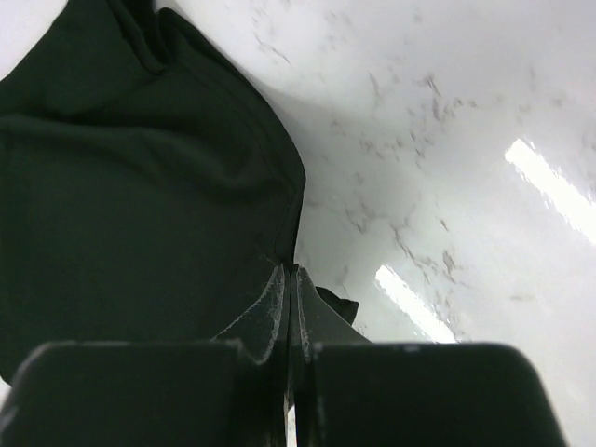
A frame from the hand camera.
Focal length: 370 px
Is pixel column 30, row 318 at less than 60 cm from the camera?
Yes
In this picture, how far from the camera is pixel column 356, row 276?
Its depth is about 23.3 cm.
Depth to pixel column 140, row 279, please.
I'd say 29.6 cm.
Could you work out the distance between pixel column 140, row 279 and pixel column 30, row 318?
I'd say 13.8 cm.
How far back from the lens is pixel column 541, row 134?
Roughly 17.1 cm.
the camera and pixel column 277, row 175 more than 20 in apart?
No
